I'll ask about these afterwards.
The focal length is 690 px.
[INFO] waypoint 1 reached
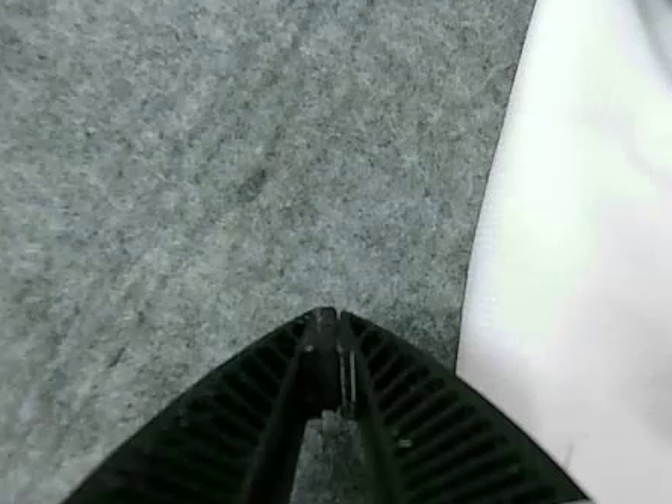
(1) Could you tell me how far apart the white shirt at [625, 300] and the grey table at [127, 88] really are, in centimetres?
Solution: 11.4
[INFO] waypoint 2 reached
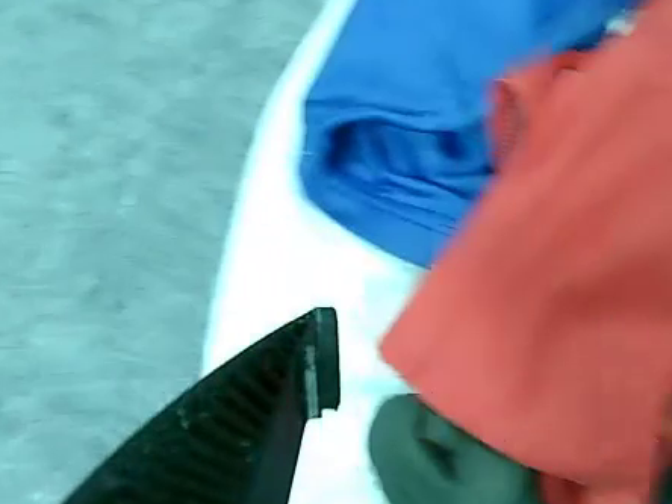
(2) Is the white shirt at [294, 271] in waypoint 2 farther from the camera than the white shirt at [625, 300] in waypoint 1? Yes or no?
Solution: yes
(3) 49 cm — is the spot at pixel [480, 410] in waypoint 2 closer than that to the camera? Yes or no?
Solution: yes
